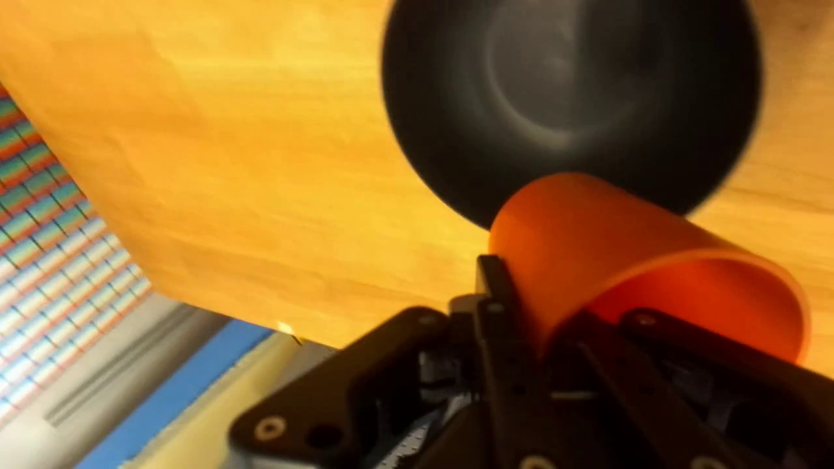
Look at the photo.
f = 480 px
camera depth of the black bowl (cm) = 26.2
